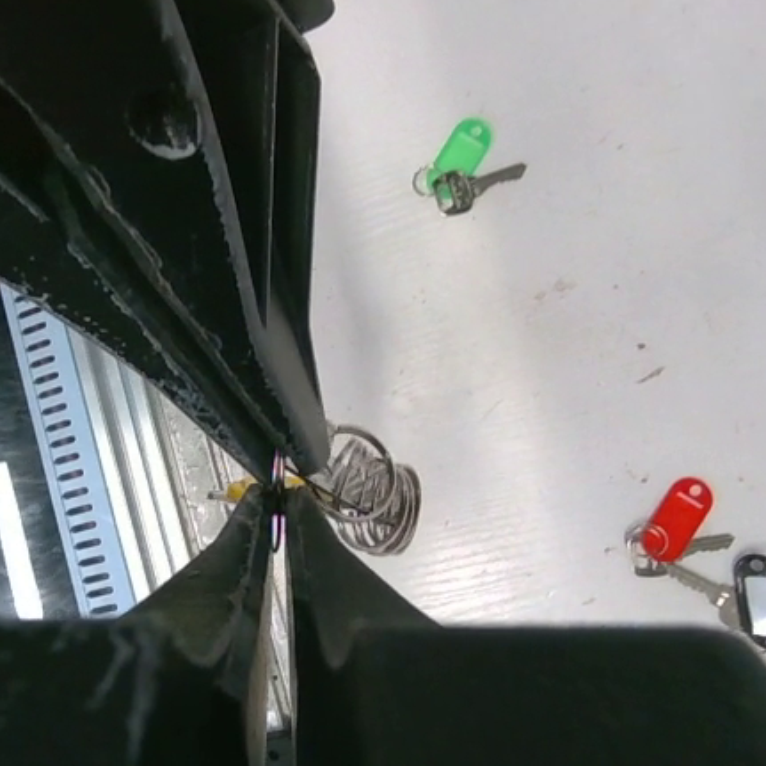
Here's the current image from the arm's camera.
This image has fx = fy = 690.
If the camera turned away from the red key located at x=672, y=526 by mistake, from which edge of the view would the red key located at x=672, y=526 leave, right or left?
right
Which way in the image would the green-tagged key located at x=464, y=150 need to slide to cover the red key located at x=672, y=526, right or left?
right
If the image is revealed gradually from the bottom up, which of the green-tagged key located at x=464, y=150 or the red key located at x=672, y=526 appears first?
the red key
